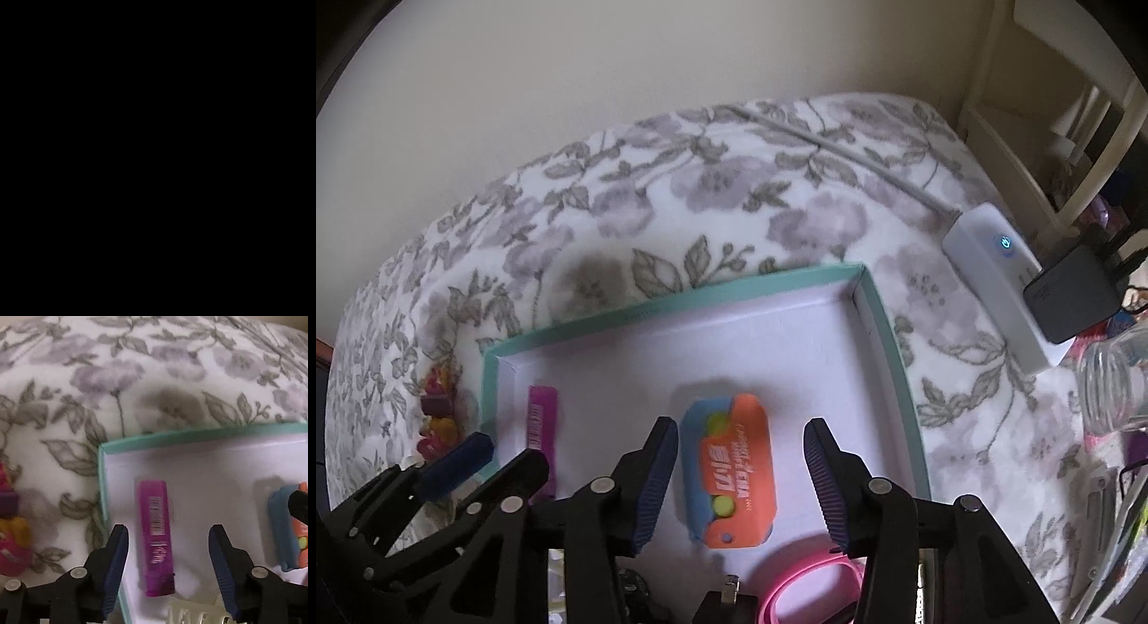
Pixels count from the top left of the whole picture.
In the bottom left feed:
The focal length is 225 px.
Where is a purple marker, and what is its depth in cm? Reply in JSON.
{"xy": [155, 539], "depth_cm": 14.3}
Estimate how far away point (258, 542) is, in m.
0.163
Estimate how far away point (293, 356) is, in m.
0.273
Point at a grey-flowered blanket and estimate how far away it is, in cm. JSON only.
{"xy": [102, 379], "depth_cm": 19.5}
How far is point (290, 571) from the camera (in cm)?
15.8
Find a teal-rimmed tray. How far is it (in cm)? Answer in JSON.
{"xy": [204, 436], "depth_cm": 16.4}
